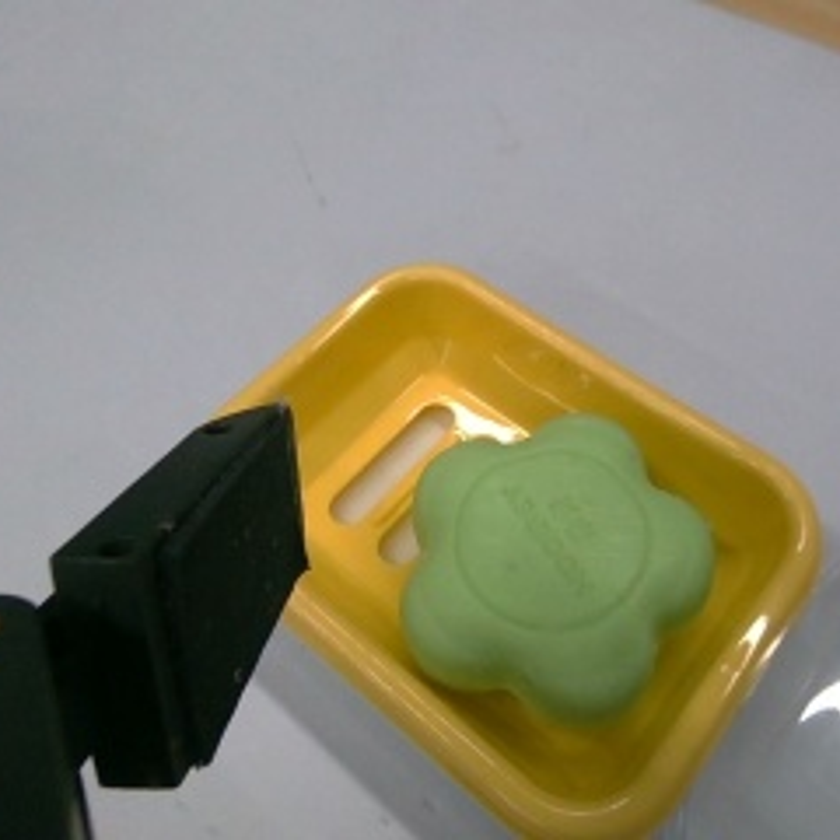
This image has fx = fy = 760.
(1) Depth-wise, the yellow soap dish or the green flower-shaped soap: which comes first? Return JSON.
Solution: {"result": "green flower-shaped soap"}
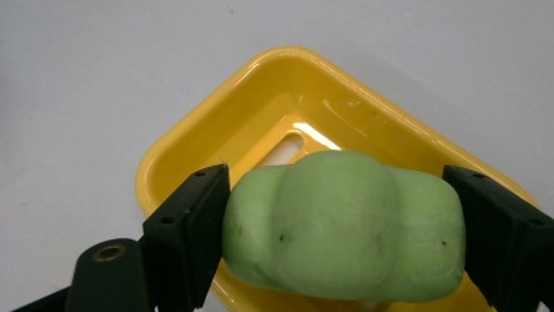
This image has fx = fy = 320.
(2) Depth-wise, the green soap bar or the yellow soap dish: which comes first? Return JSON.
Solution: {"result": "green soap bar"}
